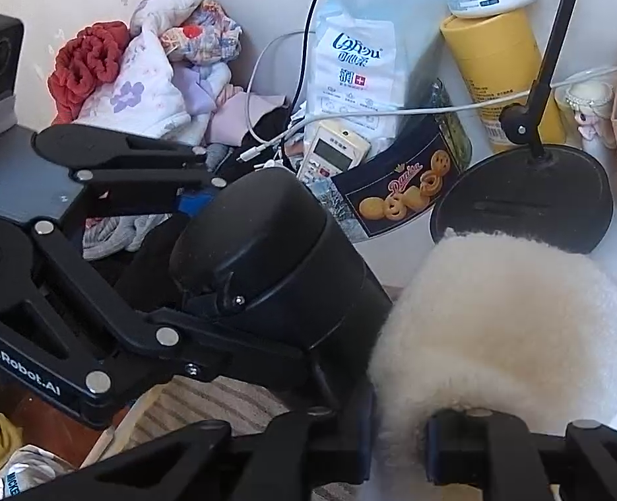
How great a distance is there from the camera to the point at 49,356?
0.387ft

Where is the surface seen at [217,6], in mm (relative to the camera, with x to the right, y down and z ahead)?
(-153, -376, 690)

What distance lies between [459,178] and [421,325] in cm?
34.9

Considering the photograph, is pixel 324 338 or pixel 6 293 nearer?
pixel 6 293

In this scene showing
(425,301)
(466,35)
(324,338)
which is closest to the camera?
(425,301)

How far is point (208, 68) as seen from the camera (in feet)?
2.189

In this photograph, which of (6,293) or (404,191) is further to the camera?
(404,191)

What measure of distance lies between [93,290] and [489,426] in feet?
0.384

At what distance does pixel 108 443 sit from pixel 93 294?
44.1cm

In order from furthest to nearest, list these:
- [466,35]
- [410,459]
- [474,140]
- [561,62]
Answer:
[474,140]
[561,62]
[466,35]
[410,459]

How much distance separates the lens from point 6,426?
191.5cm

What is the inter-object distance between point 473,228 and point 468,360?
28.4cm

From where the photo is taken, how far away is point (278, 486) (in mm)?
68

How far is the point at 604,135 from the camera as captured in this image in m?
0.351

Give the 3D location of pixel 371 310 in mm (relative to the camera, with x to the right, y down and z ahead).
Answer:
(23, 22, 176)

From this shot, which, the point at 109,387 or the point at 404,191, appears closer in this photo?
the point at 109,387

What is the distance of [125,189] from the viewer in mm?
194

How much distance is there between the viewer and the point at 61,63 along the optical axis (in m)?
0.577

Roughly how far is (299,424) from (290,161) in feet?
1.516

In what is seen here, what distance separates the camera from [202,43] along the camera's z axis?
25.16 inches

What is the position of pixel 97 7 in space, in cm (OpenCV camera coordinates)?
(-47.8, -52.4, 91.0)

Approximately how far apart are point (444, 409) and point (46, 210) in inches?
5.76

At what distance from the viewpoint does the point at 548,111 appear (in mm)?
415
